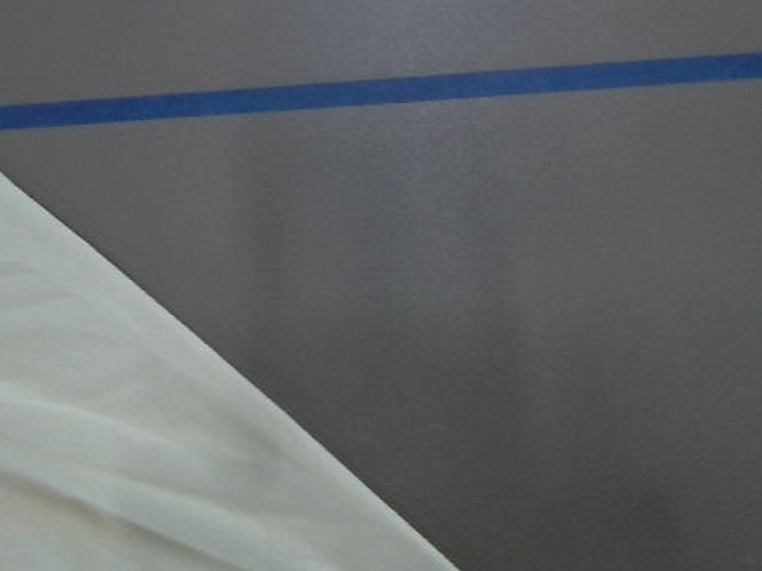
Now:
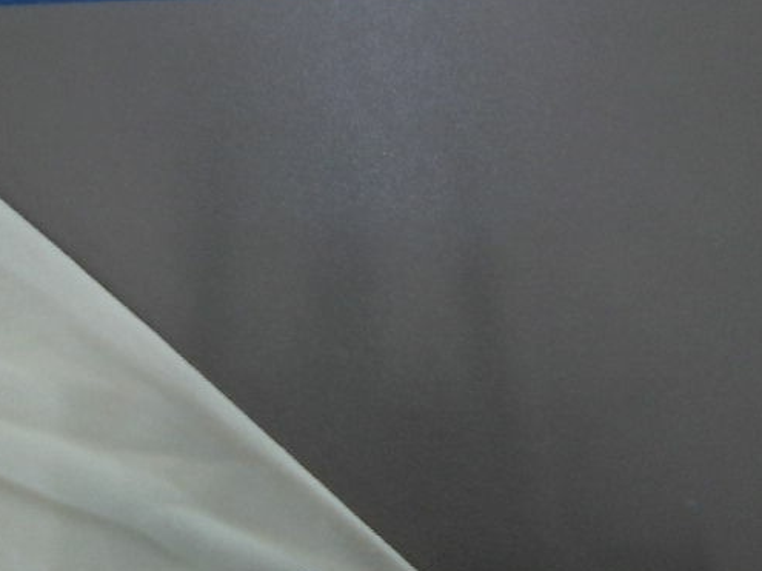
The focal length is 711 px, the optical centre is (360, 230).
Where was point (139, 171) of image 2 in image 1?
[261, 269]
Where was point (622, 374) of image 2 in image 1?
[684, 448]
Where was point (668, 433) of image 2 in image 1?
[726, 500]
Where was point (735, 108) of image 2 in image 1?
out of view
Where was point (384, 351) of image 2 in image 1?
[477, 428]
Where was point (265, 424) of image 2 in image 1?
[379, 490]
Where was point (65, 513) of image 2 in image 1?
[218, 566]
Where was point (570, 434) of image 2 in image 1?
[640, 501]
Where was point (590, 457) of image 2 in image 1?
[658, 521]
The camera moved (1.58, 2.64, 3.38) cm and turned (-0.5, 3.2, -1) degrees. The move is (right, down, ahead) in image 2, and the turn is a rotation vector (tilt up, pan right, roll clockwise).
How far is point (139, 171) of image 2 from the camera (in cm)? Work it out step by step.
In image 1: (261, 269)
Lens distortion: small
With the camera's turn undone = (261, 269) rotated by (0.5, -3.2, 1) degrees = (220, 261)
Shift in y = 261 − 171 = 90 px
Pixels from centre = 261 − 230 = 31 px
Depth = (focal length × move down − pixels from centre × move ahead) / shift = (711 × 2.64 − 31 × 3.38) / 90 = (1877.04 − 104.78) / 90 = 1772.26 / 90 = 19.7 cm
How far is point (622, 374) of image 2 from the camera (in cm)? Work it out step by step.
In image 1: (684, 448)
Lens distortion: small
With the camera's turn undone = (684, 448) rotated by (0.5, -3.2, 1) degrees = (633, 441)
Shift in y = 441 − 374 = 67 px
Pixels from centre = 441 − 230 = 211 px
Depth = (focal length × move down − pixels from centre × move ahead) / shift = (711 × 2.64 − 211 × 3.38) / 67 = (1877.04 − 713.18) / 67 = 1163.86 / 67 = 17.4 cm
